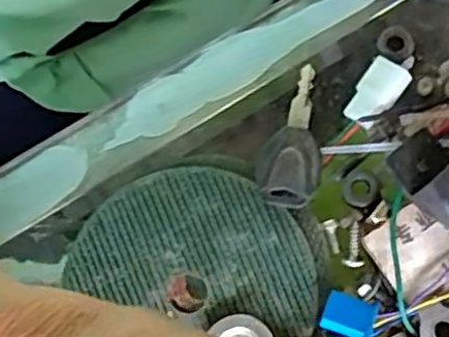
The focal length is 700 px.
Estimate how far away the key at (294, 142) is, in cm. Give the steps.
Edge pixels: (315, 70), (258, 186)
Physical size ≈ 5.5 cm
Size in pixels = √((315 - 258)² + (186 - 70)²) = 129 px
Depth = focal length · physical size / size in pixels = 700 · 5.5 / 129 = 29.8 cm
